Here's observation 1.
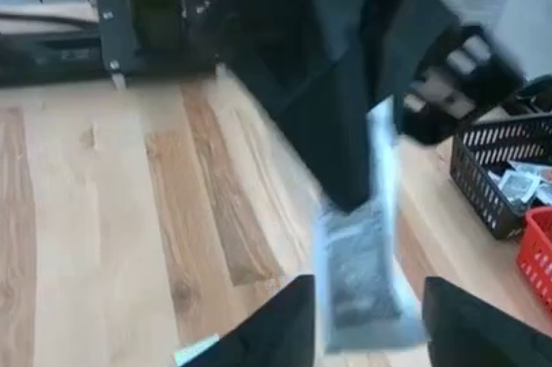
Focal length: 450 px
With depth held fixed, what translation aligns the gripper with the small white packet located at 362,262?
Roughly 2 millimeters left and 5 millimeters up.
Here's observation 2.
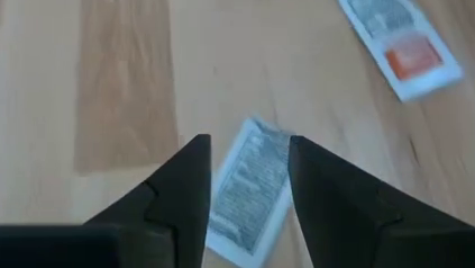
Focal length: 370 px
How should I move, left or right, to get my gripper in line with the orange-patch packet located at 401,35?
From what I can see, right.
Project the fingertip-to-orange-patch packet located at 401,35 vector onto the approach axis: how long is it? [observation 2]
Around 72 millimeters to go.
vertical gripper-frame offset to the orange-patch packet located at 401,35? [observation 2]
You need 18 millimeters up.
